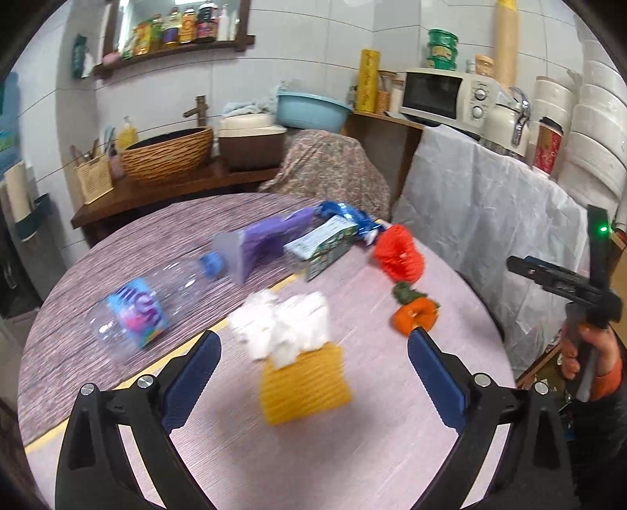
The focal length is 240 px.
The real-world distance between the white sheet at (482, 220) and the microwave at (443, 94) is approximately 53.5 cm.
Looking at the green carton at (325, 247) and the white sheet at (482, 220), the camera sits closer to the green carton.
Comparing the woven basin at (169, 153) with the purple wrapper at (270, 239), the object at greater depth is the woven basin.
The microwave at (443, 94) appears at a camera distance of 67.1 cm.
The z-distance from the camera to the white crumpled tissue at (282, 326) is 23.1 cm.
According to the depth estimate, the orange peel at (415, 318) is 27.6 cm from the camera.
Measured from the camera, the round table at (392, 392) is 21.6 cm away.
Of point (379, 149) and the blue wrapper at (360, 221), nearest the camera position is the blue wrapper at (360, 221).
